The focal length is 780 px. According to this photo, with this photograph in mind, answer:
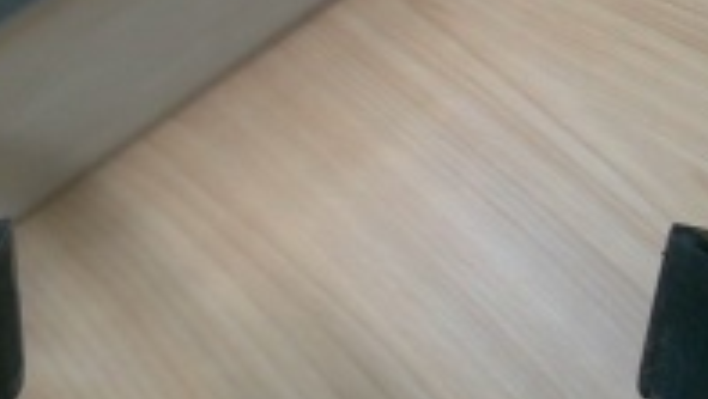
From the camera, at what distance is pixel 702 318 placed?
3.60 inches

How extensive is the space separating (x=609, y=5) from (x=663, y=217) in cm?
8.4

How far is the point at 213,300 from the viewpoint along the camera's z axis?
228 millimetres

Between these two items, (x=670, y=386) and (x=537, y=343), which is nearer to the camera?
(x=670, y=386)

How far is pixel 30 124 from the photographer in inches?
8.99

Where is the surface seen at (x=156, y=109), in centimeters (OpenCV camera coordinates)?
(-6.8, -3.1, 26.2)

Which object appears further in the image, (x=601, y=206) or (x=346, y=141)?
(x=346, y=141)

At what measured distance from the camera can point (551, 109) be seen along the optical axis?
250 mm

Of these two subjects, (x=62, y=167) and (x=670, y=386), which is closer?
(x=670, y=386)

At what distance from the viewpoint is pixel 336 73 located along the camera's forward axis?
0.272m

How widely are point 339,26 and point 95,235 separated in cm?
11.4

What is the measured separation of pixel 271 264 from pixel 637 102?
120mm

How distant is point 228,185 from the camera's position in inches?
9.89

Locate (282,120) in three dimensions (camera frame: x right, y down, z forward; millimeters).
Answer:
(-25, -26, 263)

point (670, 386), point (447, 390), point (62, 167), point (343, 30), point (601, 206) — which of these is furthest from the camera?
point (343, 30)

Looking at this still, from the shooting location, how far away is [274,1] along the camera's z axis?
0.879 ft

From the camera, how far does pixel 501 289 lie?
8.59 inches

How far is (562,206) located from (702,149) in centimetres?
4.3

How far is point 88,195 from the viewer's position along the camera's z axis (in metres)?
0.256

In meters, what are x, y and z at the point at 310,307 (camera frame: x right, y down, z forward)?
(-0.013, 0.031, 0.222)

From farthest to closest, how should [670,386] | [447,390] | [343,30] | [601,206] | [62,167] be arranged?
[343,30] → [62,167] → [601,206] → [447,390] → [670,386]

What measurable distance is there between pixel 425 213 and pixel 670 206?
0.066 meters

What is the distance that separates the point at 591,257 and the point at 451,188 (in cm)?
4.4
